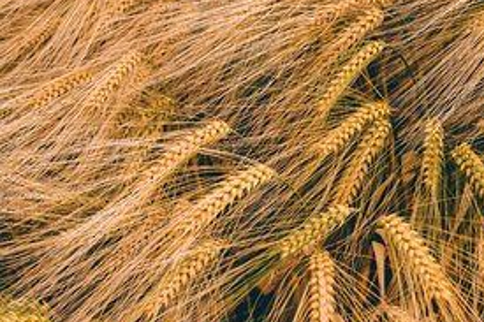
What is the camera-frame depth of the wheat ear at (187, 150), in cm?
101.4
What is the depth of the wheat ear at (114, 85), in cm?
111.2
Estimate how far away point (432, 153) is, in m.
1.019
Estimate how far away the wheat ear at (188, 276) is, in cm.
97.0
